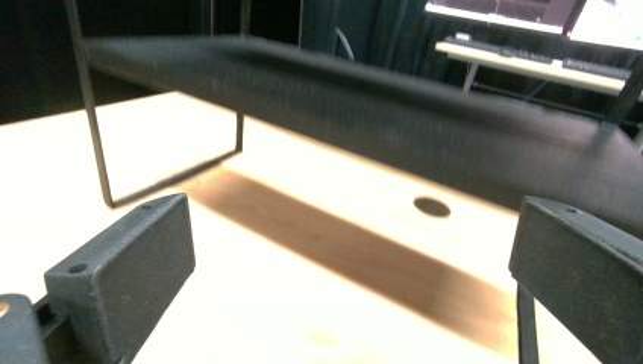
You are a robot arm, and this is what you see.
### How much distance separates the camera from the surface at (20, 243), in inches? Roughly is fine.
8

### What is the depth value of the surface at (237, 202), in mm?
276

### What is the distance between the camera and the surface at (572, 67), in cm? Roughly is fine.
107

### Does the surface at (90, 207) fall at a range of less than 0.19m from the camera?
no

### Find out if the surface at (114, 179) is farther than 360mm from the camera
no

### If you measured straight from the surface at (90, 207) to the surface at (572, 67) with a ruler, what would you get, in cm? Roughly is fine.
135

